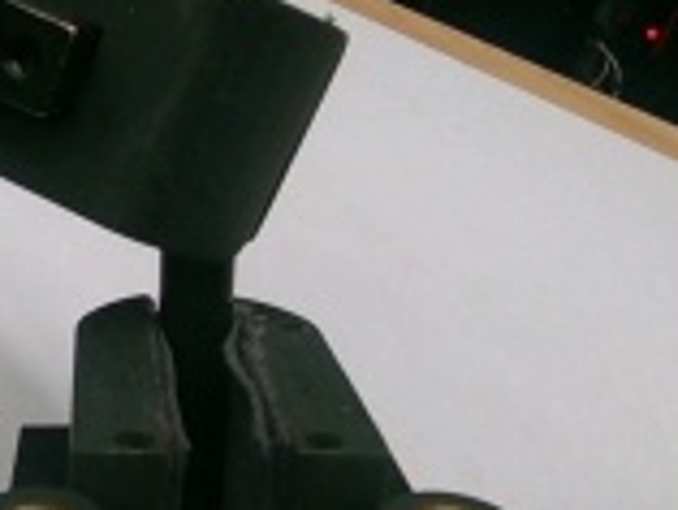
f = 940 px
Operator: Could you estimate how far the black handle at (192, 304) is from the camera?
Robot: Maybe 3.8in.
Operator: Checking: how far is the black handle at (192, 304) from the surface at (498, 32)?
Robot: approx 60.4in
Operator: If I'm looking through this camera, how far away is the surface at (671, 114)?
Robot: It's about 75.9in away.
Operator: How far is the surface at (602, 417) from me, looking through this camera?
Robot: Roughly 10.7in.
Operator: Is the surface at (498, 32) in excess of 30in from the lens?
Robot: yes
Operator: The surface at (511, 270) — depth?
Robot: The surface at (511, 270) sits about 13.0in away.
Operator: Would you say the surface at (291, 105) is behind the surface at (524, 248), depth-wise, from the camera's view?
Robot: no
